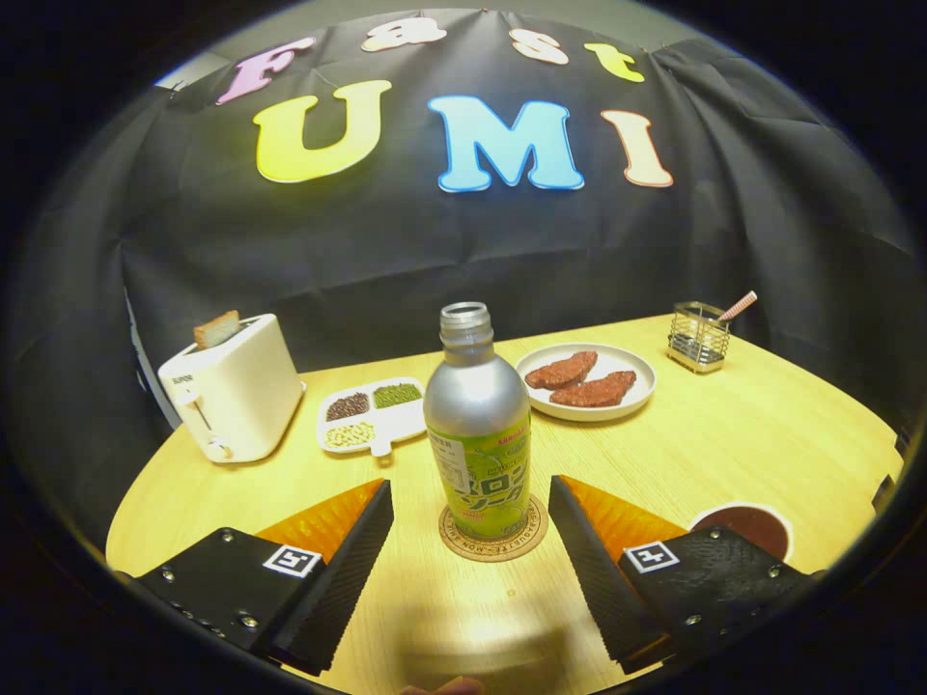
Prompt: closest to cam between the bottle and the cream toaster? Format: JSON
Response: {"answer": "bottle"}

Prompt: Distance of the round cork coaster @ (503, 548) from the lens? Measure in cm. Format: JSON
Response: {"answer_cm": 19.6}

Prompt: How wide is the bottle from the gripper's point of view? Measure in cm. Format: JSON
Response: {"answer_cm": 5.3}

